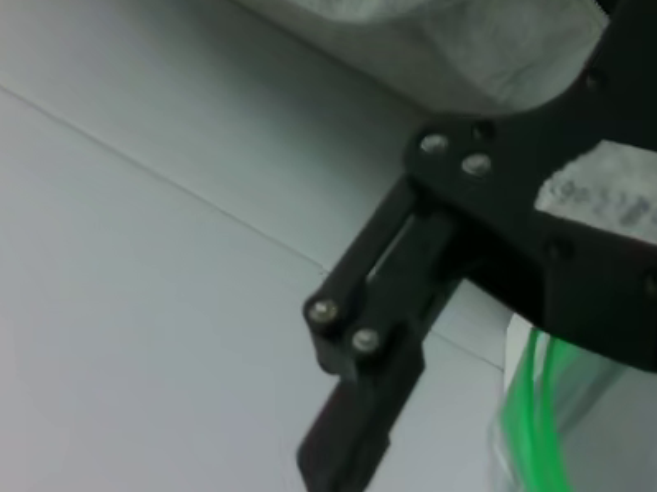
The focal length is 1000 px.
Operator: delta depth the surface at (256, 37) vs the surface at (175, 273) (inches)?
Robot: Roughly 13.4 inches.
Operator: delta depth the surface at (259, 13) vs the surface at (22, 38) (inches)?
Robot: Roughly 10.2 inches.
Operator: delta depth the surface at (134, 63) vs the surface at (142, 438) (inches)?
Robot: Roughly 12.3 inches.
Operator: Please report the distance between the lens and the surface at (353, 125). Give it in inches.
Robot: Looks like 39.5 inches.
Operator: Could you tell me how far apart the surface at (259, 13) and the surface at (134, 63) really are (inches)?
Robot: It's about 9.5 inches.
